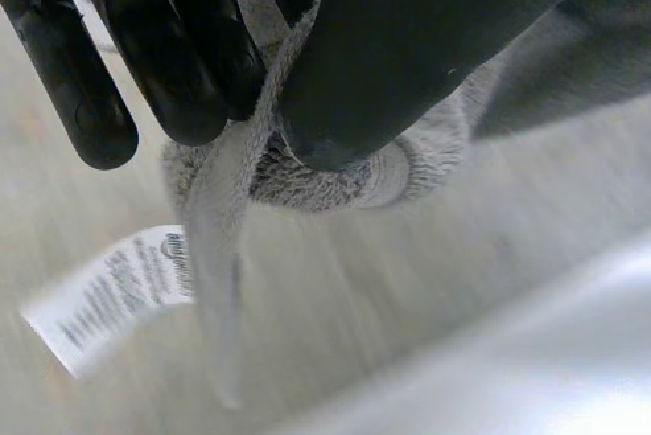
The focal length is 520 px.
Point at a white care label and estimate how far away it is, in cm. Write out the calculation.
Position in the image: (114, 295)
Endpoints: (92, 259), (136, 324)
Apparent size = sqrt((136 - 92)^2 + (324 - 259)^2) = 78 px
Actual size ≈ 8.0 cm
Depth = focal length * actual size / apparent size = 520 * 8.0 / 78 = 53.3 cm
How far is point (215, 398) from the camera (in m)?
0.540
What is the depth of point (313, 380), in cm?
56.3
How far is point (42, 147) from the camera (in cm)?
52.9
